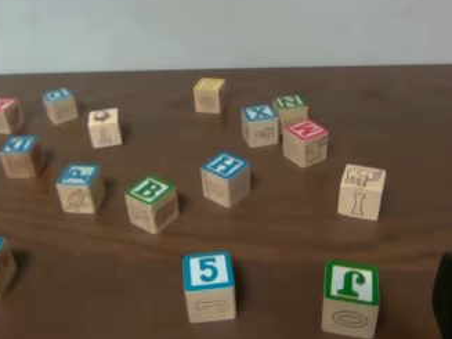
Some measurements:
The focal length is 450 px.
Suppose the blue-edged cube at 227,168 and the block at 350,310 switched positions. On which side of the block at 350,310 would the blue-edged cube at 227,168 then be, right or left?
right
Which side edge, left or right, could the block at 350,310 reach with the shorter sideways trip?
right
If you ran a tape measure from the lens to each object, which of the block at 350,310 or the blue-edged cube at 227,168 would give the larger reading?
the blue-edged cube
